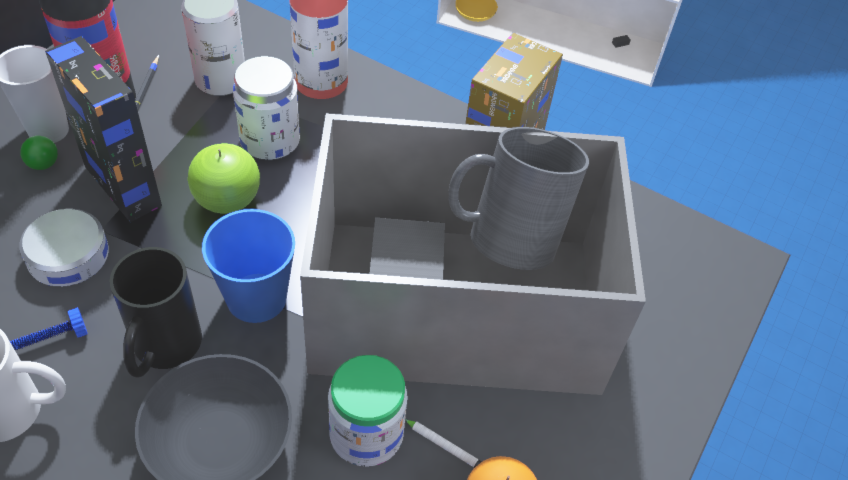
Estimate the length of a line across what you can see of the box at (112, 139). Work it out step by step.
Physical size ≈ 20.3 cm
Edge pixels: (77, 38), (139, 217)
Size in the image = √((139 − 77)² + (217 − 38)²) = 189 px
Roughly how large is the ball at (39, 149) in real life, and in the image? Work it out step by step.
Physical size ≈ 3.8 cm
Edge pixels: (39, 136), (39, 169)
Size in the image = 169 − 136 = 33 px
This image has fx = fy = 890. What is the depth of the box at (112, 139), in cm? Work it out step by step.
Depth = focal length × physical size ÷ size in the image = 890 × 20.3 ÷ 189 = 95.6 cm
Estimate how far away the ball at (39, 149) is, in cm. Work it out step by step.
Depth = focal length × physical size ÷ size in the image = 890 × 3.8 ÷ 33 = 102.5 cm
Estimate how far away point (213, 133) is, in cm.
109.3
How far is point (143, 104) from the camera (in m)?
1.117
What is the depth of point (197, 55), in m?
1.083
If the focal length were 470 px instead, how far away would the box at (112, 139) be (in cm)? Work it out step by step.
Depth = focal length × physical size ÷ size in the image = 470 × 20.3 ÷ 189 = 50.5 cm
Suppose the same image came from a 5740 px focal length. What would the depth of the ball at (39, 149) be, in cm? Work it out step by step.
Depth = focal length × physical size ÷ size in the image = 5740 × 3.8 ÷ 33 = 661.0 cm
